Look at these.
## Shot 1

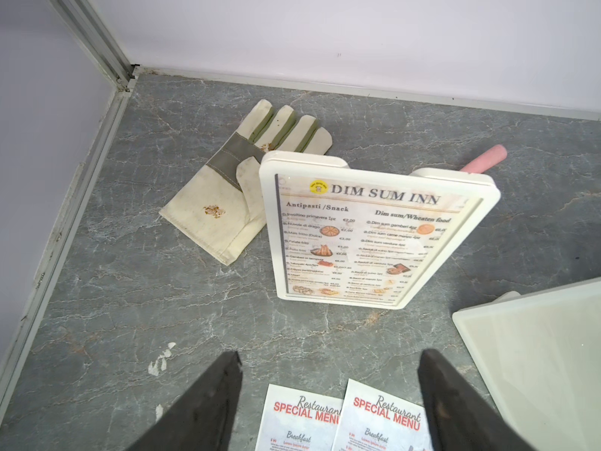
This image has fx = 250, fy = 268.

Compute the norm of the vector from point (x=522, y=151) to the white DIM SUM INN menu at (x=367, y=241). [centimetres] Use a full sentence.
From point (x=522, y=151) to the white DIM SUM INN menu at (x=367, y=241) it is 41.9 centimeters.
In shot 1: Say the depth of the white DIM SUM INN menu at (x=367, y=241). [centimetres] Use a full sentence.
From the lens, the white DIM SUM INN menu at (x=367, y=241) is about 22.3 centimeters away.
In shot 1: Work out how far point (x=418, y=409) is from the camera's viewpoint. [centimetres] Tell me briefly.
Point (x=418, y=409) is at a depth of 29.9 centimeters.
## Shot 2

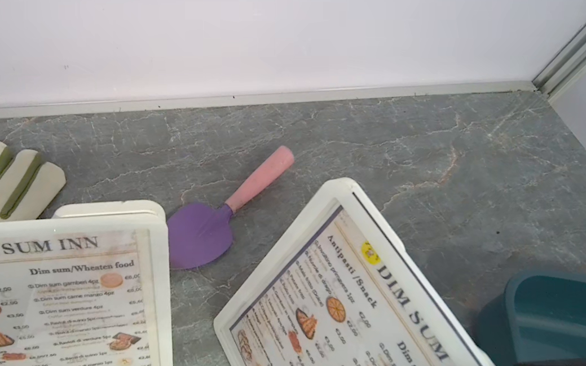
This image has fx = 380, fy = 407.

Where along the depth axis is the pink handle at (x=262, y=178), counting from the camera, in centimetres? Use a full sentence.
The estimated depth of the pink handle at (x=262, y=178) from the camera is 47.3 centimeters.
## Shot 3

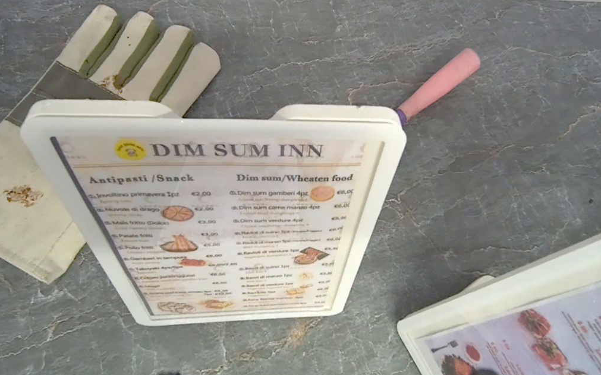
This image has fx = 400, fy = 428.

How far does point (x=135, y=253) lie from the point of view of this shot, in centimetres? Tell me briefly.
The camera is separated from point (x=135, y=253) by 25.1 centimeters.
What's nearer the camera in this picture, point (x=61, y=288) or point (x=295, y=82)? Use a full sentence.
Of the two, point (x=61, y=288) and point (x=295, y=82), the one nearest the camera is point (x=61, y=288).
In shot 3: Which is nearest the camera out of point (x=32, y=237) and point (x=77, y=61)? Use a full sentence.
In the comparison between point (x=32, y=237) and point (x=77, y=61), the closer to the camera is point (x=32, y=237).
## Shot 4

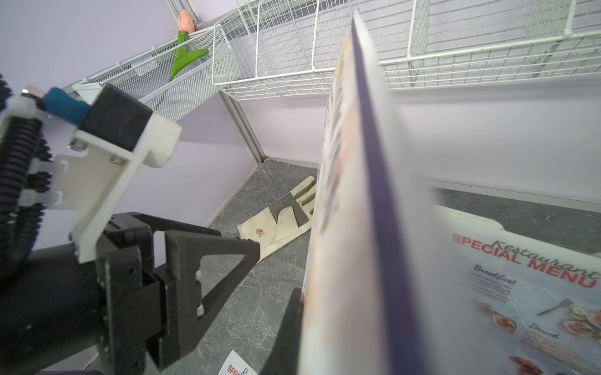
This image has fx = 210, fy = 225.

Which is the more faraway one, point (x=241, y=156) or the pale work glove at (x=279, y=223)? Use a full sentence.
In terms of distance to the camera, between point (x=241, y=156) and the pale work glove at (x=279, y=223) the larger belongs to point (x=241, y=156).
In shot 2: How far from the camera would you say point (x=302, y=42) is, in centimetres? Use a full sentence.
From where the picture was taken, point (x=302, y=42) is about 56.1 centimeters away.
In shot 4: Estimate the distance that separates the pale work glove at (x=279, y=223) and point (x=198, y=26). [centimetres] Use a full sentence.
The actual distance between the pale work glove at (x=279, y=223) and point (x=198, y=26) is close to 48.4 centimeters.
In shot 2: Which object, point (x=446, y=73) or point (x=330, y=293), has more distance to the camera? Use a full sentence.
Of the two, point (x=446, y=73) and point (x=330, y=293), the farther is point (x=446, y=73).
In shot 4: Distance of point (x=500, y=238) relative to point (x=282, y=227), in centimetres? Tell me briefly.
Going straight from point (x=282, y=227) to point (x=500, y=238) covers 39.8 centimeters.
